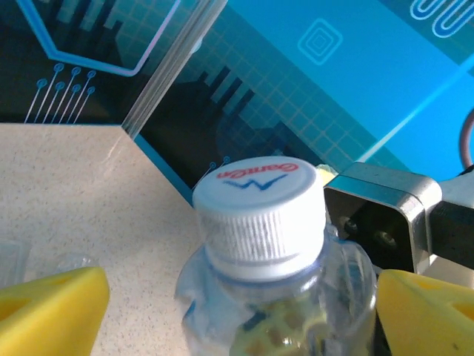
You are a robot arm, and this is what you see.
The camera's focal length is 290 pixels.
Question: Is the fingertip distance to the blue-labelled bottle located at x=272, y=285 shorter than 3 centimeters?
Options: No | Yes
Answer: Yes

